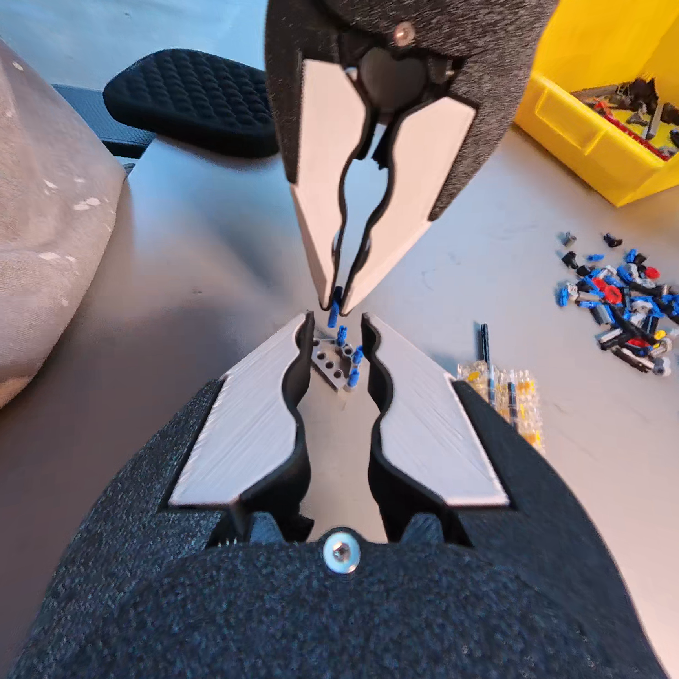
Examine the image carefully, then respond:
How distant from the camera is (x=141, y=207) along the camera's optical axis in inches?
10.05

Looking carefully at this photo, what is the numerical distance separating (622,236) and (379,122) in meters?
0.299

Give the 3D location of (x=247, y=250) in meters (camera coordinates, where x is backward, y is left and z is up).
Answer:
(-0.246, 0.071, 0.068)

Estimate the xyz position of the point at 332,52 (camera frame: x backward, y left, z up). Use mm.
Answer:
(-113, 3, 99)

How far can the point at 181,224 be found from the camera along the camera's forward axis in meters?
0.251

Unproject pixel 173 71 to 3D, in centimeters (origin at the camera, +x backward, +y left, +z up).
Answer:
(-32.3, 16.4, 26.4)

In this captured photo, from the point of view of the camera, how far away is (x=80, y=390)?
0.180 meters

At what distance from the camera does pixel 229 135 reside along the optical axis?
0.941ft

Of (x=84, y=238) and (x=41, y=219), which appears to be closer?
(x=41, y=219)

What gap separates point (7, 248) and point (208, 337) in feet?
0.343

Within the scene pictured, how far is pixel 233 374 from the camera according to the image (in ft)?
0.319

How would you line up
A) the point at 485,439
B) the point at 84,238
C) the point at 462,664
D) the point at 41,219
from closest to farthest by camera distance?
the point at 462,664 < the point at 485,439 < the point at 41,219 < the point at 84,238

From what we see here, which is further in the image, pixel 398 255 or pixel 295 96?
pixel 398 255

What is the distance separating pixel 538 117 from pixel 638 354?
0.277m

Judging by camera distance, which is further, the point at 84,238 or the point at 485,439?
the point at 84,238

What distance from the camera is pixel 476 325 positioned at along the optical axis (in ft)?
0.776

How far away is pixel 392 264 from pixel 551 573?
13.0 cm

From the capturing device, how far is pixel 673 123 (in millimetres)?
438

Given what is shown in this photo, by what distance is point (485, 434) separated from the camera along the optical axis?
77 mm

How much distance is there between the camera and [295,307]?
0.225 meters

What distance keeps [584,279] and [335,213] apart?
24.4cm

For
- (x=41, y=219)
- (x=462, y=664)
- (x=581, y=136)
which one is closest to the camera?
(x=462, y=664)

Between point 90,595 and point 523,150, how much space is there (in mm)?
476
